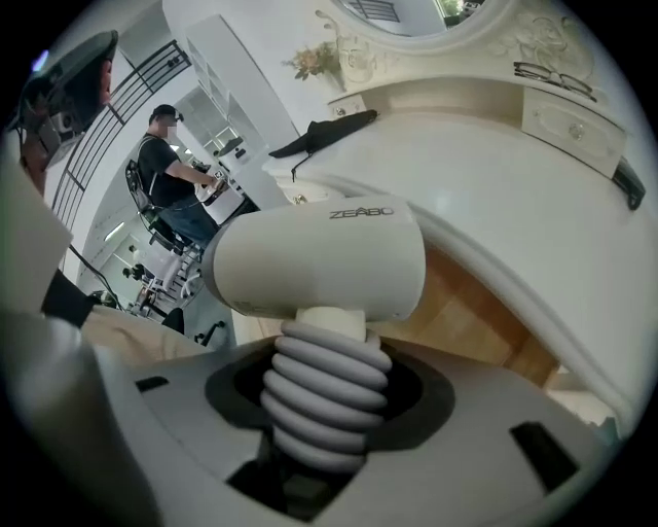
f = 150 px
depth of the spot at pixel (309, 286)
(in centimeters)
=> Around 7.7 centimeters.
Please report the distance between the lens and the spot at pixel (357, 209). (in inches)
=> Around 3.0 inches.
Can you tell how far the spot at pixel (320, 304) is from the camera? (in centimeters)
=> Around 8.0 centimeters.
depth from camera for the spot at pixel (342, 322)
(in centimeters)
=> Around 7.3 centimeters.
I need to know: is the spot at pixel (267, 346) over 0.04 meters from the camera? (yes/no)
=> Yes.
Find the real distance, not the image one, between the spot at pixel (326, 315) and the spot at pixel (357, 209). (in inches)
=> Around 2.2 inches.
